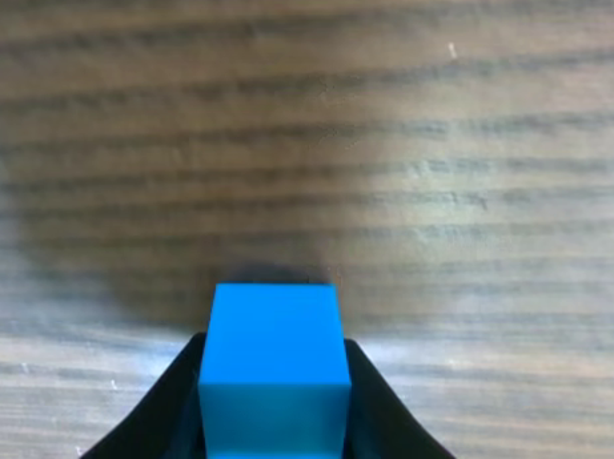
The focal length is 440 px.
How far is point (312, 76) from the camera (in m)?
0.077
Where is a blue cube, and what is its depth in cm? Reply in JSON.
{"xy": [276, 381], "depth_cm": 7.4}
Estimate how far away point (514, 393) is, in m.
0.118
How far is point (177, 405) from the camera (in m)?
0.067
